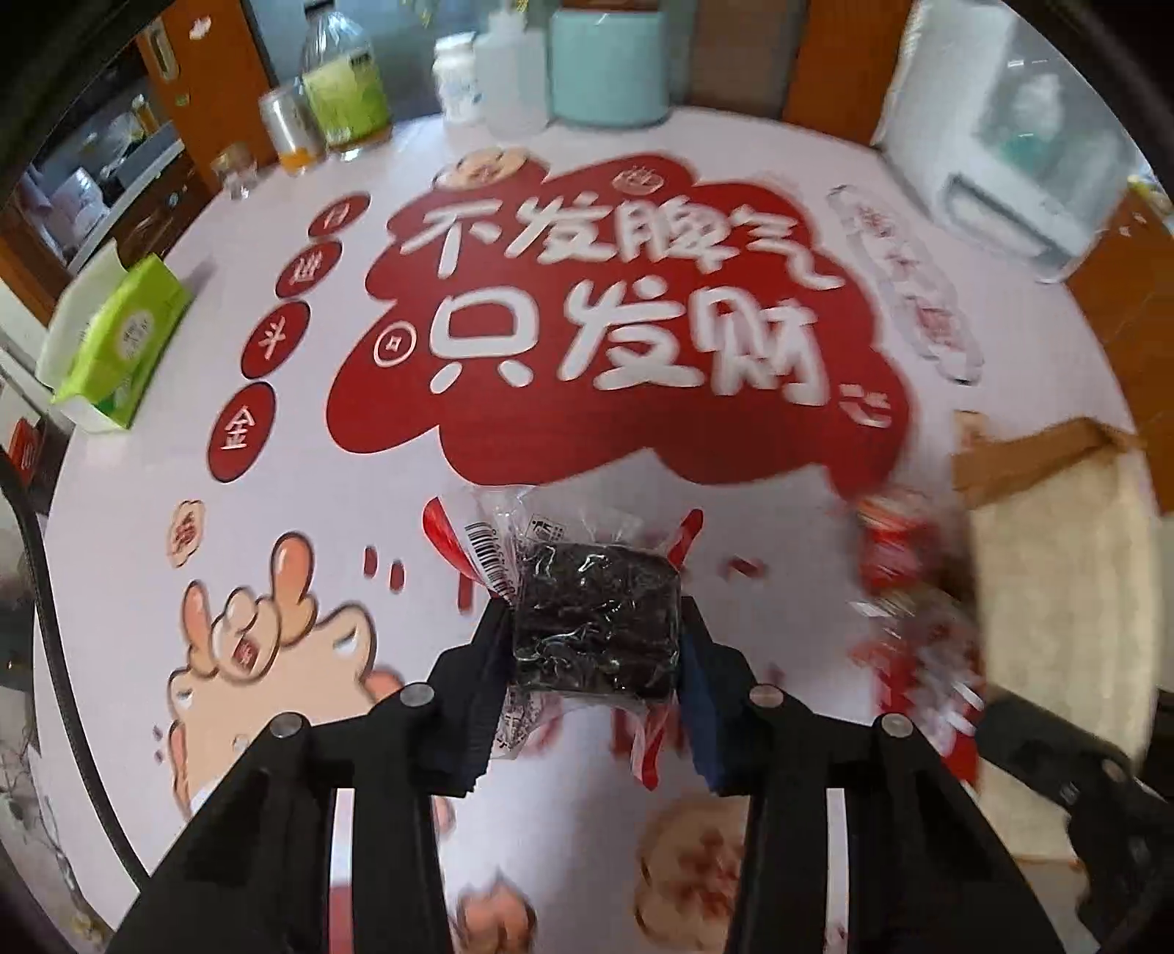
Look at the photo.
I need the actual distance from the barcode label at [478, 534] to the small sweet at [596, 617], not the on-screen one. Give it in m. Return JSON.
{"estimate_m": 0.044}
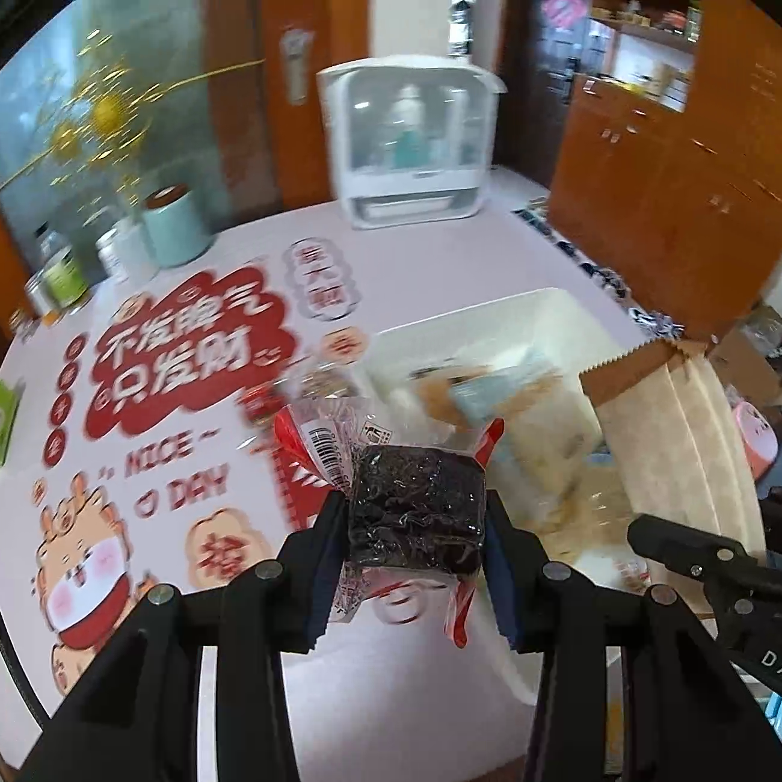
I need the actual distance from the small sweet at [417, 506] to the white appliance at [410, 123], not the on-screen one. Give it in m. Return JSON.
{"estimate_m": 0.597}
